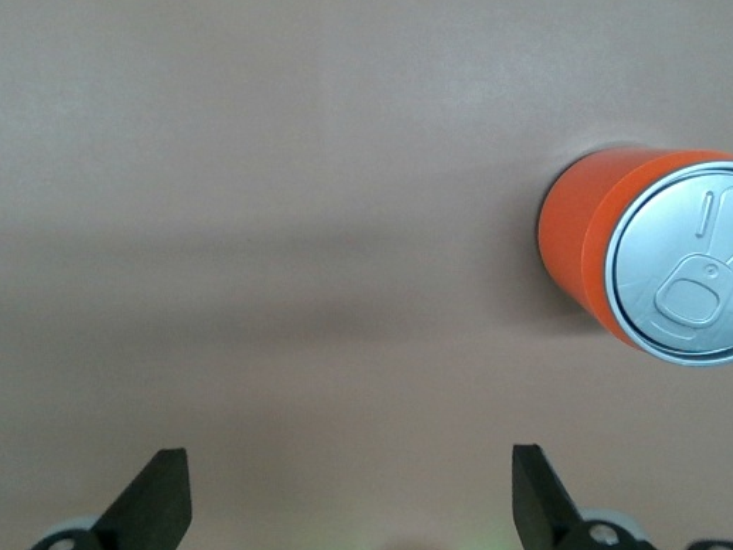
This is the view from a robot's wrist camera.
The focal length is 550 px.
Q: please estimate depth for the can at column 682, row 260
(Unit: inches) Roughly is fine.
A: 16 in
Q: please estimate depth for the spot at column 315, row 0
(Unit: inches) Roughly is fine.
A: 23 in
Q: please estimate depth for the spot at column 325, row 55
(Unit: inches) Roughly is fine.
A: 23 in
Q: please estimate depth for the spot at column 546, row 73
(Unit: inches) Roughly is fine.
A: 23 in
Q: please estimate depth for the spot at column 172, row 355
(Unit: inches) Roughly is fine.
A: 28 in
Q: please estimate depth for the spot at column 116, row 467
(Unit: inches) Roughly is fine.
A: 29 in
